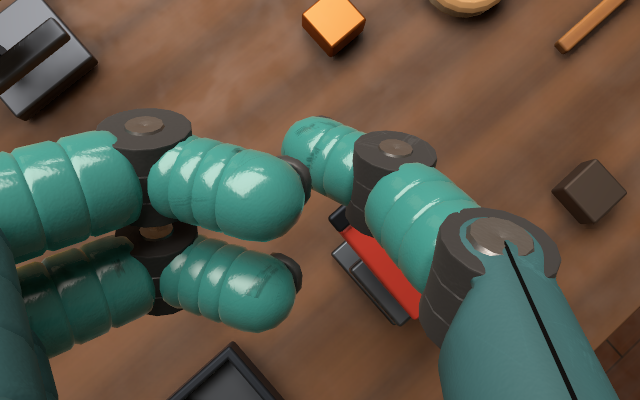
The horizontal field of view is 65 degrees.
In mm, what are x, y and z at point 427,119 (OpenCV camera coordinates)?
(71, -53, 331)

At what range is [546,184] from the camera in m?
0.331

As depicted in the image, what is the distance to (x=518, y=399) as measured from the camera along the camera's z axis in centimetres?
6.0

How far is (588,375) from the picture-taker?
0.205 ft

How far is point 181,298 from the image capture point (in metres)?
0.096

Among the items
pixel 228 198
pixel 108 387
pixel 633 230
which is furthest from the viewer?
pixel 633 230

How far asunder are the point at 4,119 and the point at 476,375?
34.5 centimetres

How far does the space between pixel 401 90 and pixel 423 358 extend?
173 millimetres

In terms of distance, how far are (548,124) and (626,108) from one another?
5.5 cm

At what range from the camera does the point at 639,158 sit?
0.335m

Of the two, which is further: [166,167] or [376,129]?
[376,129]

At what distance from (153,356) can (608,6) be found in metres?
0.372

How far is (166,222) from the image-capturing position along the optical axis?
0.299 feet

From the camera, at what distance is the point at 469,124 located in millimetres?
332

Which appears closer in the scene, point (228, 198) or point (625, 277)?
point (228, 198)

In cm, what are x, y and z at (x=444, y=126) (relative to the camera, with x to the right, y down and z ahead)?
(8.2, -4.8, 33.1)

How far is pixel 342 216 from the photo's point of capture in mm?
234

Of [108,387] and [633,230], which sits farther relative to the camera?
[633,230]

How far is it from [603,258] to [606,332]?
0.047 m

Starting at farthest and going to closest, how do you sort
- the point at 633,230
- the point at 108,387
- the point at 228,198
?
the point at 633,230 → the point at 108,387 → the point at 228,198

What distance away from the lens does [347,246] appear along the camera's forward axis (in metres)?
0.314

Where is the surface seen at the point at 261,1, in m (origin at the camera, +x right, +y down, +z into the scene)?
(-0.039, -0.132, 0.334)

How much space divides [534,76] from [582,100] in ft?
0.118
